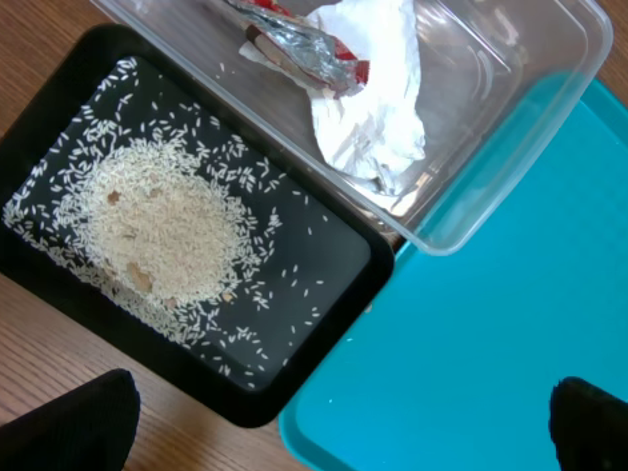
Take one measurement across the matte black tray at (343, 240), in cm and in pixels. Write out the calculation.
Physical span ~ 29.7 cm
Edges: (20, 116), (322, 357)
Span in the image = sqrt((322 - 20)**2 + (357 - 116)**2) = 386 px
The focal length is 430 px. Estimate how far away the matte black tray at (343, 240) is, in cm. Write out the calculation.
Depth = focal length * physical span / span in the image = 430 * 29.7 / 386 = 33.1 cm
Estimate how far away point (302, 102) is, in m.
0.338
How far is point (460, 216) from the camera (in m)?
0.293
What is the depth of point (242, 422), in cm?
36.8
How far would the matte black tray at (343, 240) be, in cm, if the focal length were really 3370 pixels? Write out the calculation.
Depth = focal length * physical span / span in the image = 3370 * 29.7 / 386 = 259.3 cm
